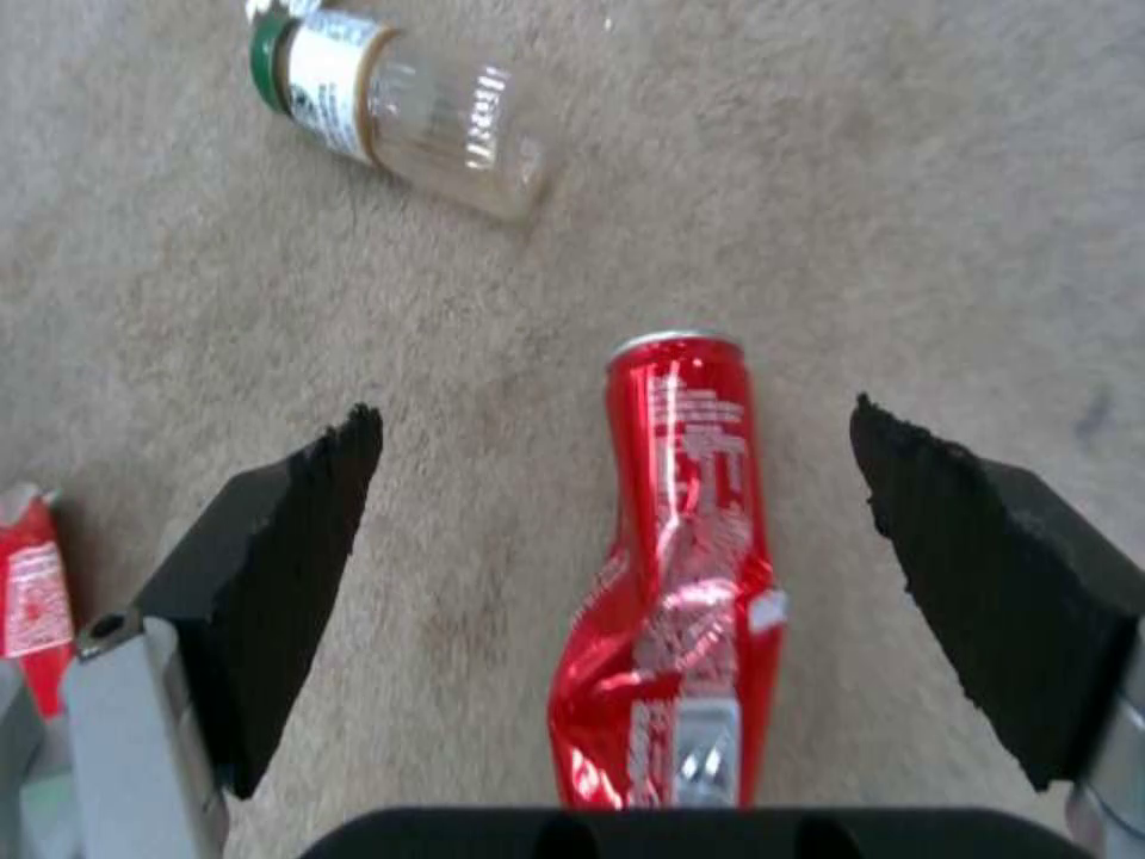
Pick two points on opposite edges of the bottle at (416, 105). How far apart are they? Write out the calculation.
Real span ≈ 16.0 cm
Edges: (251, 39), (547, 157)
Span in pixels = sqrt((547 - 251)^2 + (157 - 39)^2) = 319 px
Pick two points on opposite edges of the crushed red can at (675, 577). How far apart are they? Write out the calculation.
Real span ≈ 6.3 cm
Edges: (606, 565), (785, 596)
Span in pixels = sqrt((785 - 606)^2 + (596 - 565)^2) = 182 px
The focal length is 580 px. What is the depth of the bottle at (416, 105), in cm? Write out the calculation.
Depth = focal length * real span / span in pixels = 580 * 16.0 / 319 = 29.1 cm
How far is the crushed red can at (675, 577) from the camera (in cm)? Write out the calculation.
Depth = focal length * real span / span in pixels = 580 * 6.3 / 182 = 20.1 cm
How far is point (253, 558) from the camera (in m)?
0.081
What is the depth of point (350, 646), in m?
0.248
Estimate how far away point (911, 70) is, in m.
0.248
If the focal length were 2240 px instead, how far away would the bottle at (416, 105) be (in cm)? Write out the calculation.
Depth = focal length * real span / span in pixels = 2240 * 16.0 / 319 = 112.4 cm
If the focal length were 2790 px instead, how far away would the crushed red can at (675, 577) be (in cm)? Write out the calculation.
Depth = focal length * real span / span in pixels = 2790 * 6.3 / 182 = 96.6 cm
